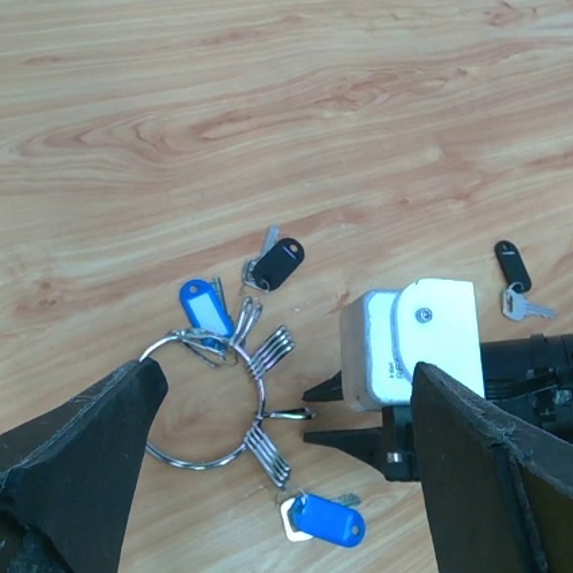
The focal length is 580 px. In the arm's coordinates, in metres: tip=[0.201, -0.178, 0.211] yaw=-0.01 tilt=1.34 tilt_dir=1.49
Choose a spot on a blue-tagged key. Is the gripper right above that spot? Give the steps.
Blue-tagged key: pixel (331, 521)
Going straight down, the gripper lands at: (167, 483)
Offset right in the picture ≈ 0.098 m
Offset up in the picture ≈ -0.017 m
Picture right, in the arm's axes = (cos(yaw), sin(yaw)) = (cos(-0.01), sin(-0.01)) = (1.000, -0.010)
Picture up, in the arm's axes = (-sin(yaw), cos(yaw)) = (0.010, 1.000)
Move = offset right × picture right + offset up × picture up = 0.098 × (1.000, -0.010) + (-0.017) × (0.010, 1.000) = (0.098, -0.018) m
New position = tip + move = (0.201, -0.178) + (0.098, -0.018) = (0.299, -0.196) m
Distance to move = √(0.098² + (-0.018)²) = 0.100 m
Lined up (within 0.02 m)? 0.100 ≥ 0.02, so no
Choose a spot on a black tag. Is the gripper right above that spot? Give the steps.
Black tag: pixel (276, 265)
Going straight down, the gripper lands at: (167, 483)
Offset right in the picture ≈ 0.060 m
Offset up in the picture ≈ 0.147 m
Picture right, in the arm's axes = (cos(yaw), sin(yaw)) = (cos(-0.01), sin(-0.01)) = (1.000, -0.010)
Picture up, in the arm's axes = (-sin(yaw), cos(yaw)) = (0.010, 1.000)
Move = offset right × picture right + offset up × picture up = 0.060 × (1.000, -0.010) + 0.147 × (0.010, 1.000) = (0.061, 0.146) m
New position = tip + move = (0.201, -0.178) + (0.061, 0.146) = (0.262, -0.032) m
Distance to move = √(0.061² + 0.146²) = 0.158 m
Lined up (within 0.02 m)? 0.158 ≥ 0.02, so no
